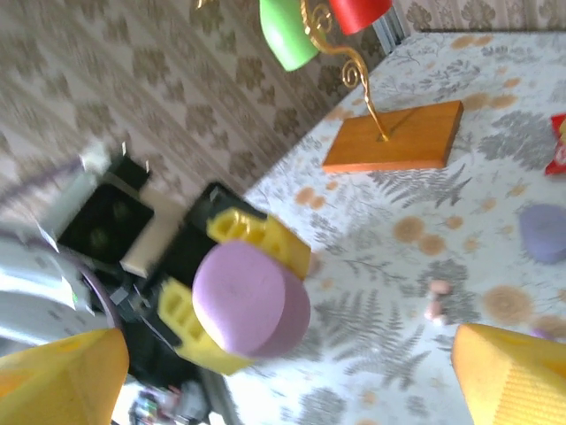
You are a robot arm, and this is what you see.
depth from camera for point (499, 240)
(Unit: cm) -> Roughly 38.0 cm.
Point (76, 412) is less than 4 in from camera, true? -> Yes.
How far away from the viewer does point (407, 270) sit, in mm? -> The camera is 422 mm from point (407, 270).
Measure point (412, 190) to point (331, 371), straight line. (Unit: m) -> About 0.266 m.
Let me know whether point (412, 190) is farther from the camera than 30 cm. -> Yes.
